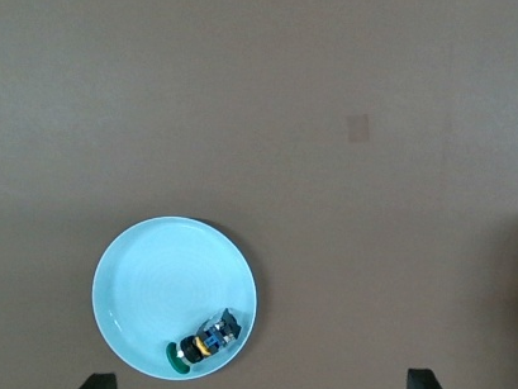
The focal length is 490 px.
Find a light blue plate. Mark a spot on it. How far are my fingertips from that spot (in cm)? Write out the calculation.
Where the fingertips would meet: at (265, 381), depth ~ 16.4 cm
Light blue plate: at (170, 273), depth ~ 55.5 cm
Forward = object depth - fingertip depth = 55.5 - 16.4 = 39.1 cm
Right of the fingertips ~ -13.2 cm
Down from the fingertips ~ 2.5 cm
Straight-line distance = sqrt(forward**2 + right**2 + down**2) = sqrt(39.1**2 + (-13.2)**2 + 2.5**2) = 41.3 cm
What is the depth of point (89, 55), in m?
0.545
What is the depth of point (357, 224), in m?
0.542
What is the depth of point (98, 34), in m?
0.542
